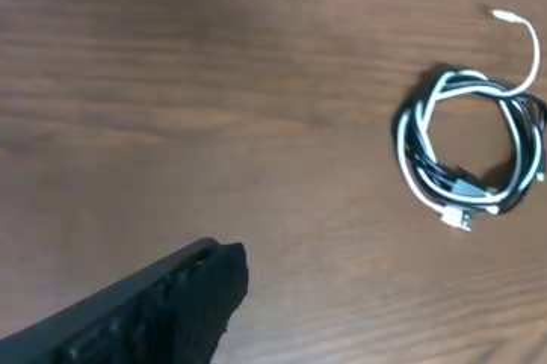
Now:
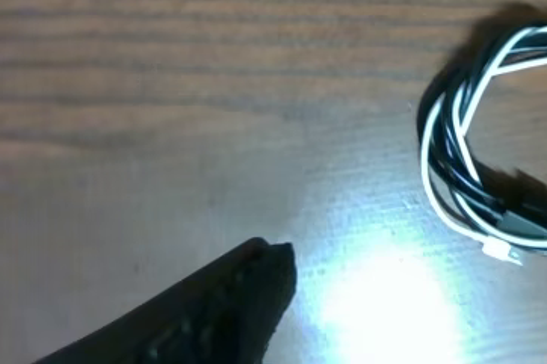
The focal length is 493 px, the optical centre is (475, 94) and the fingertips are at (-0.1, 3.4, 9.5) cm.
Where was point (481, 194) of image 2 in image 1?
[439, 170]
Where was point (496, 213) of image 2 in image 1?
[450, 182]
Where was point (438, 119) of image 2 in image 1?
[407, 124]
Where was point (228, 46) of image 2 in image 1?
[272, 76]
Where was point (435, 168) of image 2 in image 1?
[409, 154]
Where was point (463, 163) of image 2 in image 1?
[426, 151]
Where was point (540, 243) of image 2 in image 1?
[481, 200]
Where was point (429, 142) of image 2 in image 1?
[403, 139]
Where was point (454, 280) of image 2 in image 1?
[423, 247]
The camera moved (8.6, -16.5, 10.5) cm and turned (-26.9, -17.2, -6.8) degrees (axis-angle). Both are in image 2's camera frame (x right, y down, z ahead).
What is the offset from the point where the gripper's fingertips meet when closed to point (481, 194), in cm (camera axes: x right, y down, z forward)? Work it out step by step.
Match in image 1: (439, 170)
Lens distortion: small
Corrected for the turn = (439, 170) rotated by (26.9, 17.2, 6.8) degrees = (599, -66)
Parallax in y = -66 - 194 = -260 px
Pixels from centre = -66 - 94 = -160 px
Depth = (focal length * move down - pixels from centre * move ahead) / parallax = (493 * (-16.5) - (-160) * 10.5) / (-260) = (-8134.5 - (-1680)) / (-260) = -6454.5 / (-260) = 24.8 cm
Right of the camera = (x - centre x) * depth / focal length = (481 - 475) * 24.8 / 493 = 0.3 cm
Down from the camera = (y - centre y) * depth / focal length = (194 - 94) * 24.8 / 493 = 5.0 cm
From the fingertips = (right, down, depth) - fingertips = (0.3, 5.0, 24.8) - (-0.1, 3.4, 9.5) = (0.4, 1.6, 15.3) cm
Would closing now pinch that exact spot? no
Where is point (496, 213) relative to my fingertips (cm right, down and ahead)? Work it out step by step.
Match in image 1: (450, 182)
Lens distortion: small
Corrected for the turn = (450, 182) rotated by (26.9, 17.2, 6.8) degrees = (608, -51)
Parallax in y = -51 - 213 = -264 px
Pixels from centre = -51 - 94 = -145 px
Depth = (focal length * move down - pixels from centre * move ahead) / parallax = (493 * (-16.5) - (-145) * 10.5) / (-264) = (-8134.5 - (-1522.5)) / (-264) = -6612 / (-264) = 25.0 cm
Right of the camera = (x - centre x) * depth / focal length = (496 - 475) * 25.0 / 493 = 1.1 cm
Down from the camera = (y - centre y) * depth / focal length = (213 - 94) * 25.0 / 493 = 6.0 cm
From the fingertips = (right, down, depth) - fingertips = (1.1, 6.0, 25.0) - (-0.1, 3.4, 9.5) = (1.2, 2.6, 15.5) cm
Would closing now pinch that exact spot? no
